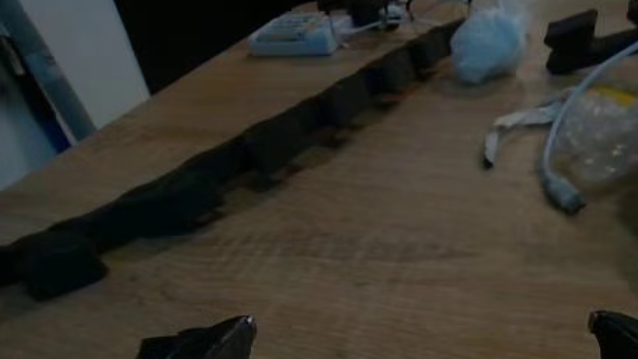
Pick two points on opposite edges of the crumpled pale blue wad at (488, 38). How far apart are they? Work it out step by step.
Actual span ≈ 4.9 cm
Edges: (463, 22), (522, 60)
Apparent span = sqrt((522 - 463)^2 + (60 - 22)^2) = 70 px
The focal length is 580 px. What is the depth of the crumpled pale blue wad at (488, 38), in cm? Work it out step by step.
Depth = focal length * actual span / apparent span = 580 * 4.9 / 70 = 40.6 cm
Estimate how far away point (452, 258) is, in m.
0.238
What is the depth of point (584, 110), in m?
0.282
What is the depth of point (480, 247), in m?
0.241
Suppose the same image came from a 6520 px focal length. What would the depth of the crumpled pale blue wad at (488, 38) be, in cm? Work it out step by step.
Depth = focal length * actual span / apparent span = 6520 * 4.9 / 70 = 456.4 cm
